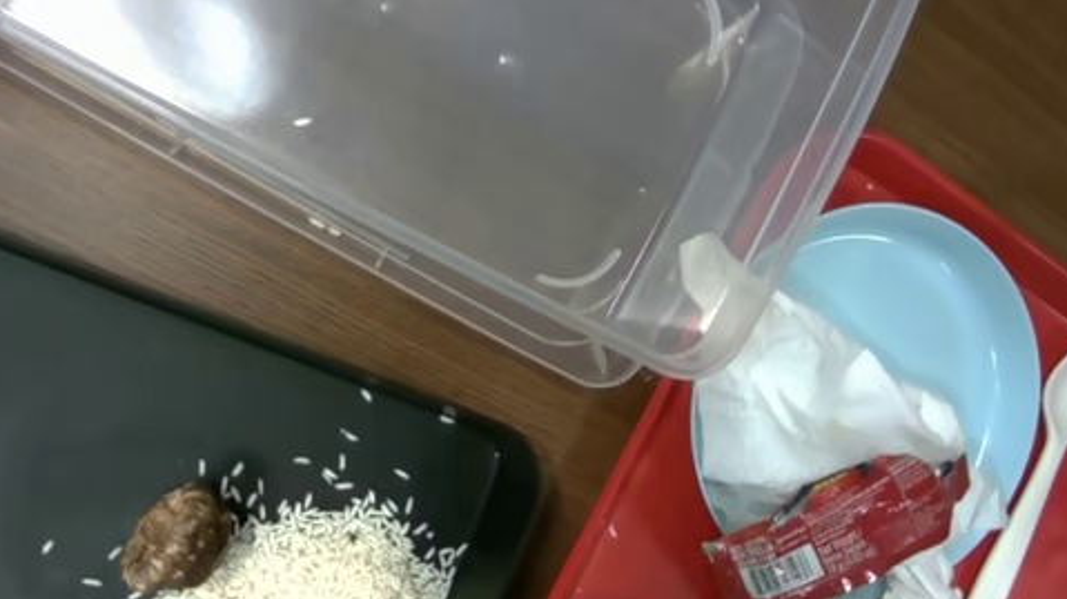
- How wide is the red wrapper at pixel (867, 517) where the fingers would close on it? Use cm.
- For the red wrapper at pixel (867, 517), the width is 5.0 centimeters.
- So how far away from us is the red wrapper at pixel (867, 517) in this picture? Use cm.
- The red wrapper at pixel (867, 517) sits 30.7 centimeters from the camera.
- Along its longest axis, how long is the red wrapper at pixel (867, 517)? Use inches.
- In real life, the red wrapper at pixel (867, 517) is about 4.8 inches long.
